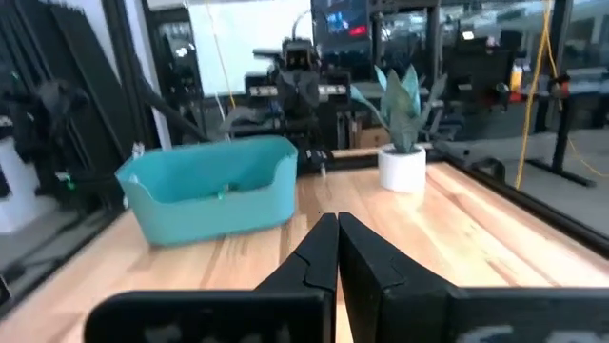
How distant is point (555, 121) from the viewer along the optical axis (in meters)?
3.554

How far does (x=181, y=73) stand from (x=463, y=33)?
10.336 ft

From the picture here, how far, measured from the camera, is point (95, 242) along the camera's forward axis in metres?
0.505

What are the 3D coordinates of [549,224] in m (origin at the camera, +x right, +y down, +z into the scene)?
(0.363, 0.082, 0.461)

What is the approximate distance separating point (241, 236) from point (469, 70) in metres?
2.188

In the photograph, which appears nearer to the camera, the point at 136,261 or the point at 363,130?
the point at 136,261

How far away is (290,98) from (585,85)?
2.752 m

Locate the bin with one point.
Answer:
(214, 191)

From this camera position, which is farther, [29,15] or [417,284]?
[29,15]

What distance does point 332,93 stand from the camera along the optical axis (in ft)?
1.866

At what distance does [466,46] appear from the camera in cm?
209.6

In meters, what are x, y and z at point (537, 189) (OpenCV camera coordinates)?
(1.863, 0.154, 2.503)

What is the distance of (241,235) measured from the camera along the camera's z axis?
49.7 cm

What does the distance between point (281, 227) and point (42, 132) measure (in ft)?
1.986

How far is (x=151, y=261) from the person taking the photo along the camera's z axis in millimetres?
444

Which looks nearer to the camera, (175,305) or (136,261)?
(175,305)

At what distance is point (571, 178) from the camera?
2.653 metres

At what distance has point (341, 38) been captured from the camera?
122.4 cm
